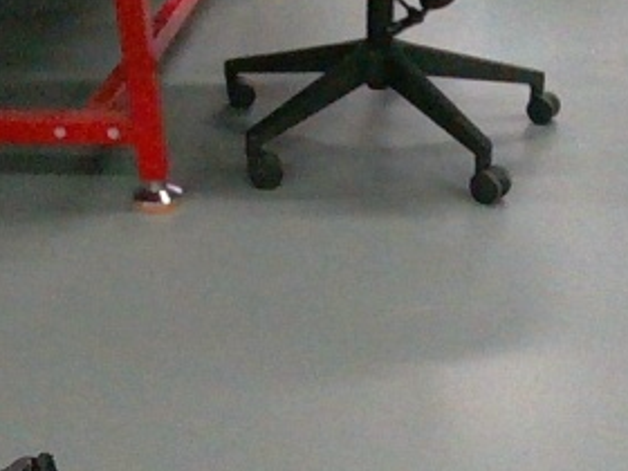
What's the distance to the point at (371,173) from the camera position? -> 60.8 in
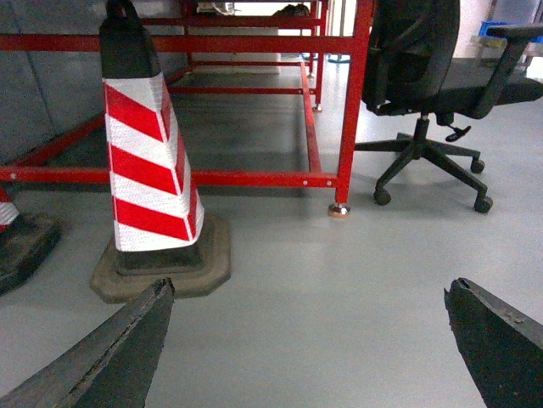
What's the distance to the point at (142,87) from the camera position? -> 28.7 in
